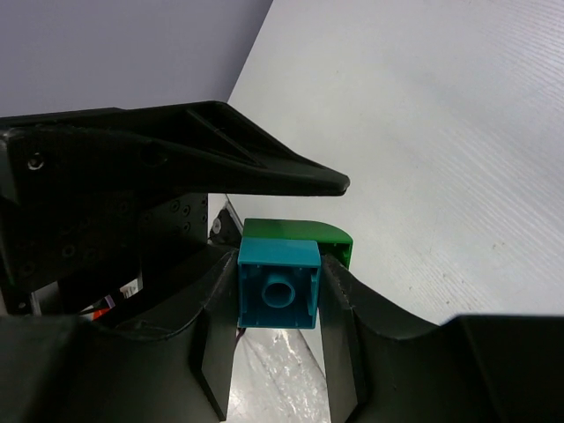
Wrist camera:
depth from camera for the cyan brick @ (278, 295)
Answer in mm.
roughly 132 millimetres
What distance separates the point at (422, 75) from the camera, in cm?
roughly 35.9 centimetres
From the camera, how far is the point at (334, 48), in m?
roughly 0.457 metres
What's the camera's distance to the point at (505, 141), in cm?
roughly 29.6 centimetres
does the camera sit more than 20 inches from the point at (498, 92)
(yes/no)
no
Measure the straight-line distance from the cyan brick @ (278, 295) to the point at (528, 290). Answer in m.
roughly 0.250 metres
